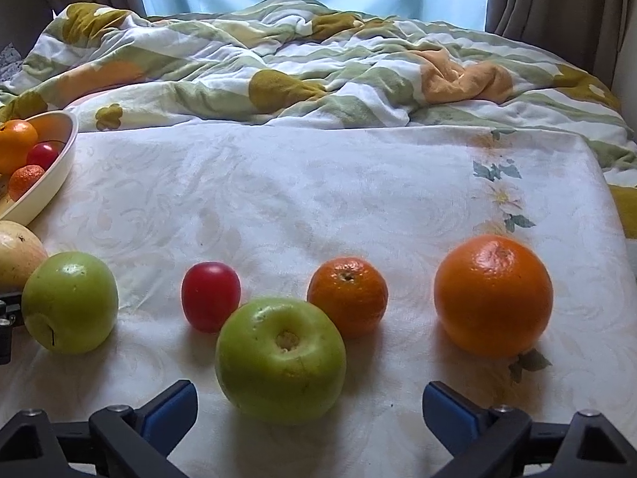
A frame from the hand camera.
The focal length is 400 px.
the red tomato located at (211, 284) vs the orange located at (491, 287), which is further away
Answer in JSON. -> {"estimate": "red tomato"}
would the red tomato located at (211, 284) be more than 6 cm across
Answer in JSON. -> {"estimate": false}
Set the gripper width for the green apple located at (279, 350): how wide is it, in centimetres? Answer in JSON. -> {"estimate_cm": 5}
